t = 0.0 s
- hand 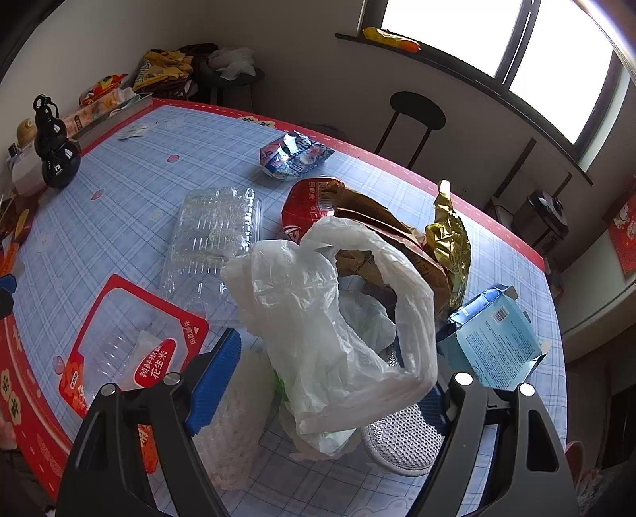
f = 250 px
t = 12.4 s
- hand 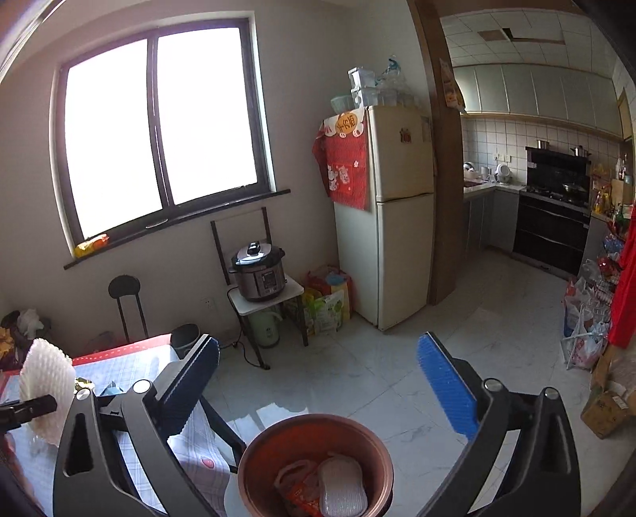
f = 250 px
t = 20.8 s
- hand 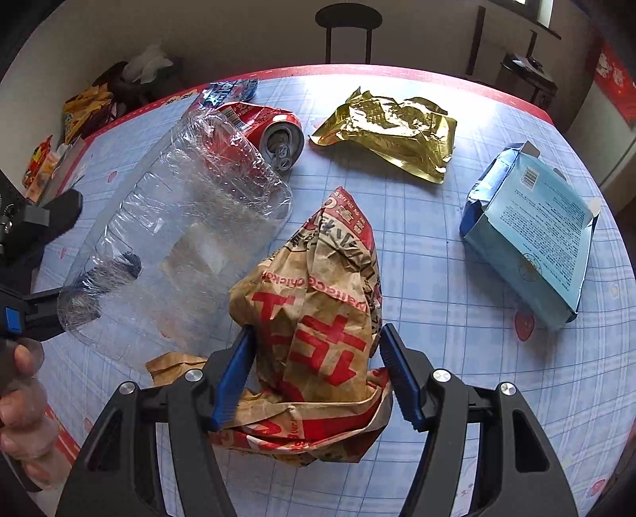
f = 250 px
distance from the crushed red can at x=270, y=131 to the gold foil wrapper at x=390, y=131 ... 10.7 centimeters
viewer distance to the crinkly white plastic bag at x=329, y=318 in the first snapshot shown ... 11.2 centimeters
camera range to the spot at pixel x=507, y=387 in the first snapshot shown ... 18.2 centimeters
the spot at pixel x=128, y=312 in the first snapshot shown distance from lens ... 20.4 centimeters
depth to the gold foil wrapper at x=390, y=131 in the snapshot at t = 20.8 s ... 19.3 centimeters
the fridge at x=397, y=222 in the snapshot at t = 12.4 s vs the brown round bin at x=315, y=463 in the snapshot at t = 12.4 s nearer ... the brown round bin
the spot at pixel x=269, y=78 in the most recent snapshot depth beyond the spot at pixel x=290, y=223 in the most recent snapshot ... 10.8 centimeters
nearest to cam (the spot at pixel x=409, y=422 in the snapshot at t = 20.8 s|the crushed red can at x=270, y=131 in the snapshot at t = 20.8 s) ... the spot at pixel x=409, y=422 in the snapshot at t = 20.8 s
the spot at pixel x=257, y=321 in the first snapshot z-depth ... 14.1 centimeters
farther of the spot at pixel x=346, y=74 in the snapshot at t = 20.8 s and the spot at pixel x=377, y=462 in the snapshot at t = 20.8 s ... the spot at pixel x=346, y=74 in the snapshot at t = 20.8 s
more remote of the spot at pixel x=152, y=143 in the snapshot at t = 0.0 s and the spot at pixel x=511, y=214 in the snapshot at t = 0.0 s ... the spot at pixel x=511, y=214 in the snapshot at t = 0.0 s
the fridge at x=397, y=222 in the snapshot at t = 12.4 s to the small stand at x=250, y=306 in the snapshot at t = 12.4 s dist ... 91.8 centimeters
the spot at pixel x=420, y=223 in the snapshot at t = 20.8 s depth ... 17.9 centimeters
